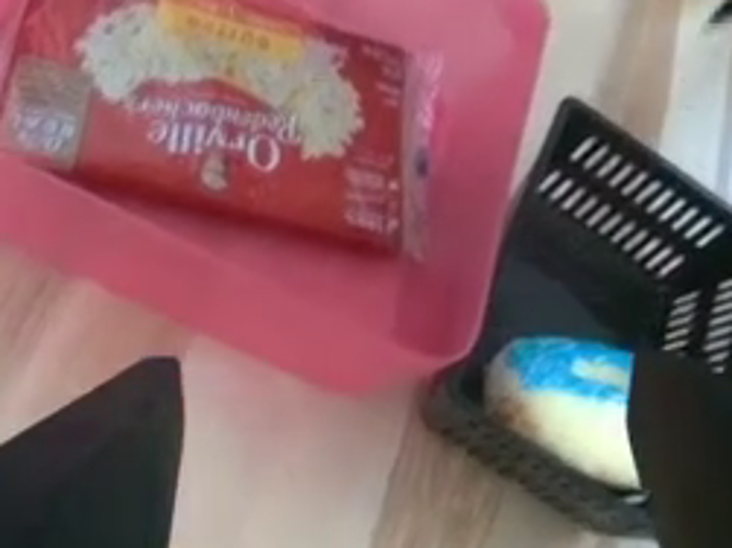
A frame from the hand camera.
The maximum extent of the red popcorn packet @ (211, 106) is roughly 16.9 centimeters.
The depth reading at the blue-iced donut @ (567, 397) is 32.4 centimeters.
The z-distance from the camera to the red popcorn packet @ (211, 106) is 37.0 centimeters.
